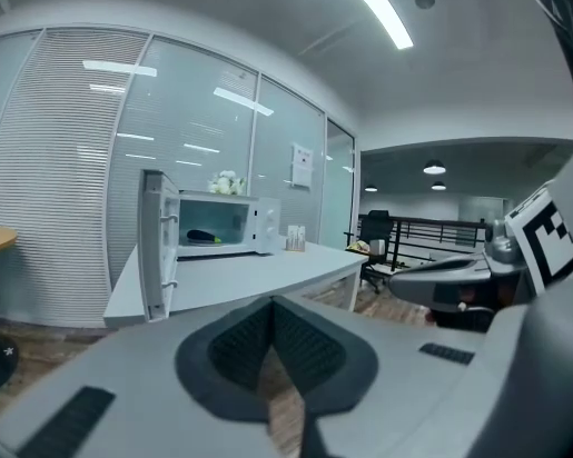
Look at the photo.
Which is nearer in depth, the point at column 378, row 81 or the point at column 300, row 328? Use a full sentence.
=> Comparing the point at column 378, row 81 and the point at column 300, row 328, the smaller distance from the camera belongs to the point at column 300, row 328.
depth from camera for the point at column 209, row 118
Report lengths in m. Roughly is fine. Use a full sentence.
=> The point at column 209, row 118 lies at roughly 1.08 meters from the camera.
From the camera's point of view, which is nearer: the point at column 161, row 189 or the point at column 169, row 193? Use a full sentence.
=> Measured from the camera, the closer of the point at column 161, row 189 and the point at column 169, row 193 is the point at column 161, row 189.
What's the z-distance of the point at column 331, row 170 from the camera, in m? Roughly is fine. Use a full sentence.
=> In this image, the depth of the point at column 331, row 170 is roughly 2.28 meters.
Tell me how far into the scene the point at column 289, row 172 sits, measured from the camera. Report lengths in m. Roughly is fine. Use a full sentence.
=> The point at column 289, row 172 sits 1.71 meters from the camera.
